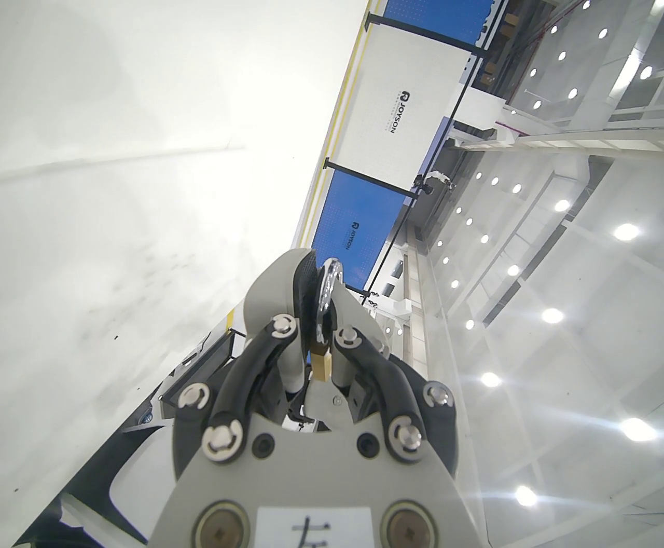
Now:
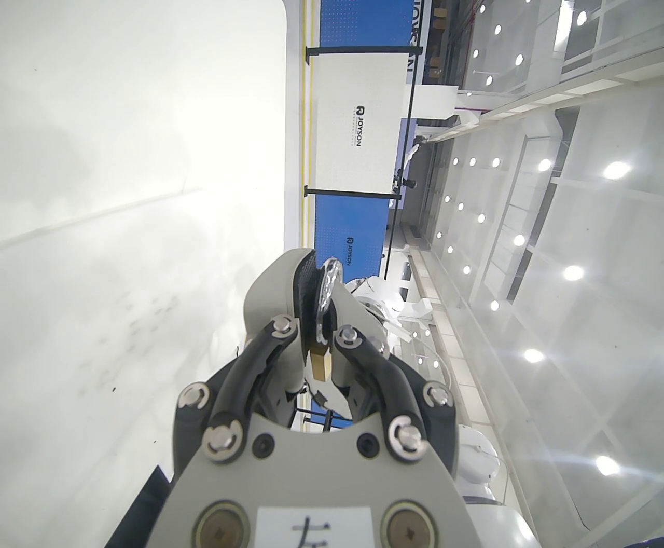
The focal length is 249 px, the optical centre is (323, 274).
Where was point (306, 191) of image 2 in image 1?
[326, 163]
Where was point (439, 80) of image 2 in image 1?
[488, 87]
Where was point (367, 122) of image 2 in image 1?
[407, 111]
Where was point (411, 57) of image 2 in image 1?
[472, 57]
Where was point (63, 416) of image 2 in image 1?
[62, 359]
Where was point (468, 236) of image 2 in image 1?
[467, 252]
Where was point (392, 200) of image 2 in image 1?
[408, 197]
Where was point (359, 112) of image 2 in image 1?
[403, 97]
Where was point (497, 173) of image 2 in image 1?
[514, 200]
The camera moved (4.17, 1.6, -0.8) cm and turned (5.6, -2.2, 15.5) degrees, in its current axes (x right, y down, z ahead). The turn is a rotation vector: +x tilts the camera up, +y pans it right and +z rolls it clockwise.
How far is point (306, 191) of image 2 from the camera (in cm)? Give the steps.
Same point in image 1: (326, 163)
Lens distortion: small
Without the rotation = (326, 163) rotated by (-5.6, 2.2, -15.5) degrees = (310, 193)
Parallax in x = 310 - 306 = 4 px, too small to triangulate
Depth ≈ 309.1 cm
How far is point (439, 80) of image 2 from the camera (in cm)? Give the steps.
Same point in image 1: (488, 87)
Lens distortion: too large to triangulate
Depth ≈ 568.7 cm
